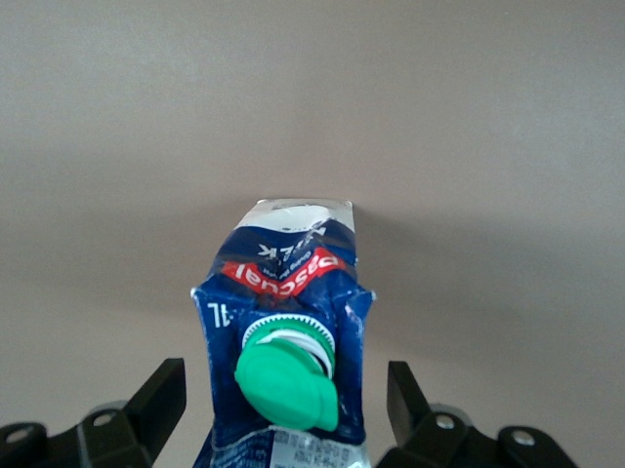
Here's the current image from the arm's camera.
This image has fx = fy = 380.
What's the additional depth of point (579, 273) compared with the carton located at (283, 292)?
170 millimetres

Depth of point (247, 116) from the viewer?
286 millimetres

Depth estimate for point (600, 285), please.
306 millimetres

What's the distance from my viewpoint to point (395, 300)?
317 millimetres

What is the direct line distance between the carton located at (283, 292) and point (247, 116)?
192 millimetres

Estimate the camera's range to point (254, 142).
291 millimetres

For this image, determine the depth of point (317, 199).
297 millimetres

